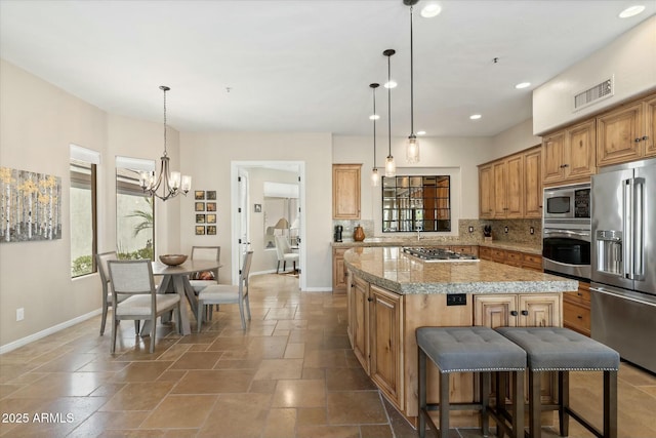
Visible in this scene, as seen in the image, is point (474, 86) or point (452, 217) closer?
point (474, 86)

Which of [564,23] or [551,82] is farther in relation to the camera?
[551,82]

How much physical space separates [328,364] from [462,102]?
149 inches

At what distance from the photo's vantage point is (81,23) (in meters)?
2.57

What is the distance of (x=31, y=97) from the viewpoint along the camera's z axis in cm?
347

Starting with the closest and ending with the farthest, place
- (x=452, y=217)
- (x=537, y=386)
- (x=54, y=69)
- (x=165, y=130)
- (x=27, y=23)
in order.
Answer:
(x=537, y=386), (x=27, y=23), (x=54, y=69), (x=165, y=130), (x=452, y=217)

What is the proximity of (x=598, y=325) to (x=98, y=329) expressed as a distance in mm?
5347

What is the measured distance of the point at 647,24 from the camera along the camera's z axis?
8.39ft

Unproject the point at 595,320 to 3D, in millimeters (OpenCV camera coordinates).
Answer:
(2537, 964, 3031)

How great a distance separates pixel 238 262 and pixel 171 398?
3.66 meters

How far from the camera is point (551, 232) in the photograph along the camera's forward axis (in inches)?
142

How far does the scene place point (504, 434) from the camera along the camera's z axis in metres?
1.92

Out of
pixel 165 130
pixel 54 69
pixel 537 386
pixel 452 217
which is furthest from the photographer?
pixel 452 217

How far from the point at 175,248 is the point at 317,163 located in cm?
291

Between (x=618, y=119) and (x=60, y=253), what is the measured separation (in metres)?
6.06

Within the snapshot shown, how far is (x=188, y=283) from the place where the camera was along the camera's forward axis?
3844mm

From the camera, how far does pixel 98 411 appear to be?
2.16 metres

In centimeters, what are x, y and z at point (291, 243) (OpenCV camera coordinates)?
(-100, 68, 876)

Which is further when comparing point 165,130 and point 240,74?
point 165,130

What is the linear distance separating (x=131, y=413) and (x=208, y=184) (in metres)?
4.20

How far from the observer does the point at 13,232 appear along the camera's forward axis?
10.6 feet

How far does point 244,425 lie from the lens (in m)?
2.01

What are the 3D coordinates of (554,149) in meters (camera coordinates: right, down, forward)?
(2.60, -0.80, 3.67)
